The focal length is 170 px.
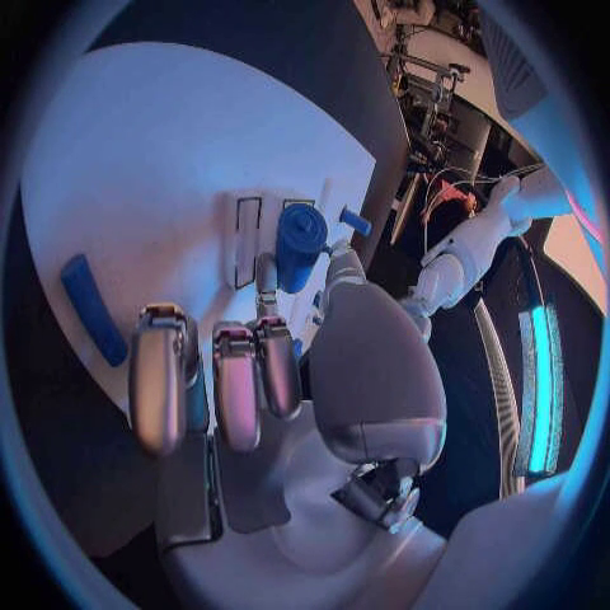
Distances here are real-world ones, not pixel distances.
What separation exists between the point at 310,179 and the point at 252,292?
10.4 centimetres

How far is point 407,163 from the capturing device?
1.619 feet

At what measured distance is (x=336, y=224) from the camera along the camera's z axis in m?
0.233

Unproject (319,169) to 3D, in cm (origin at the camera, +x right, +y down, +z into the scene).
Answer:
(1.8, -10.8, 15.3)

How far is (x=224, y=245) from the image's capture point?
11.0 centimetres

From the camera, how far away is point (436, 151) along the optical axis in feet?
1.222

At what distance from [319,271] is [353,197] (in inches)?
4.36

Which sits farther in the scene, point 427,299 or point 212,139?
point 427,299

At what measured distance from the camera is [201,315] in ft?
0.389

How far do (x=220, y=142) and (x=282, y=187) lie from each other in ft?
0.203

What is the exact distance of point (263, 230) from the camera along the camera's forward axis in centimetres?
11.8

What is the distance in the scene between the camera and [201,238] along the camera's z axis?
0.306 feet

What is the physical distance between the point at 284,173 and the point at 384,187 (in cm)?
37.5

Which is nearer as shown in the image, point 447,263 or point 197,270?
point 197,270

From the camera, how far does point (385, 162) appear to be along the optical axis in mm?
302

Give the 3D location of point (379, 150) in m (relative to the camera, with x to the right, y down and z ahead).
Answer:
(0.143, -0.226, 0.251)

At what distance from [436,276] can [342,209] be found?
23.2cm

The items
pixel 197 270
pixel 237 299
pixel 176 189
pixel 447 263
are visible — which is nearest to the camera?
pixel 176 189

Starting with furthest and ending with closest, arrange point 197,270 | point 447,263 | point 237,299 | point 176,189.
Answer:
point 447,263 > point 237,299 > point 197,270 > point 176,189

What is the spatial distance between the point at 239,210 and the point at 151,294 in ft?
0.222

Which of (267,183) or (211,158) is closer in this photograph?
(211,158)

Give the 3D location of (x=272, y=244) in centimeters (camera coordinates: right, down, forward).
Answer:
(-2.3, -3.7, 13.1)

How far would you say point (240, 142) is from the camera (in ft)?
0.274
